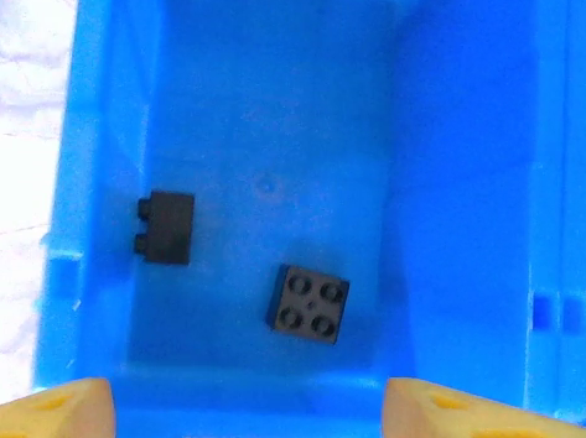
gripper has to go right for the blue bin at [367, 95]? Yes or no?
Yes.
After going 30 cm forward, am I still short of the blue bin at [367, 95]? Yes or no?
No.
